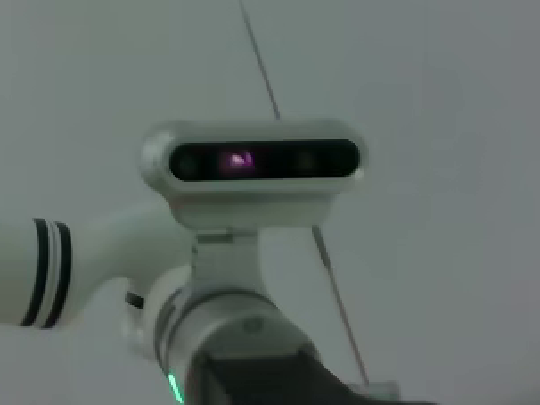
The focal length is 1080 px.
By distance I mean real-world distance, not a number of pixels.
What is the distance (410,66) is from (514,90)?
0.274 feet

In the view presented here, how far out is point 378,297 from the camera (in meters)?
0.851

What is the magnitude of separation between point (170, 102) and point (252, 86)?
0.065 meters

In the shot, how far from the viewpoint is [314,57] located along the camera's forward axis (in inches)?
32.83

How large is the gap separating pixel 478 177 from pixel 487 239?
0.049 meters

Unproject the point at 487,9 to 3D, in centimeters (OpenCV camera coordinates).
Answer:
(16.7, -14.9, 85.3)

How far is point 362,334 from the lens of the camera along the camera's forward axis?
85.0 cm

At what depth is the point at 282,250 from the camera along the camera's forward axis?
84.9 cm

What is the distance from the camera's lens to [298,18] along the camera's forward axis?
83.0 cm

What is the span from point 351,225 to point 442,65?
14.2 cm

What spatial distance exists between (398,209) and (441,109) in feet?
0.276

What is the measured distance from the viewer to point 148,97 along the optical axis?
2.685 feet

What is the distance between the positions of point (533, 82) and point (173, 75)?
0.919 feet

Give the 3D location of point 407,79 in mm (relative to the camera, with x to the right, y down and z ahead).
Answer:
(106, -95, 846)

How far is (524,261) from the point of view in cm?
86.7

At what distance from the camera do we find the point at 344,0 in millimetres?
835

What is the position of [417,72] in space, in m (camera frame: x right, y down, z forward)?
(0.114, -0.101, 0.847)

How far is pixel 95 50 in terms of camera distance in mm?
809
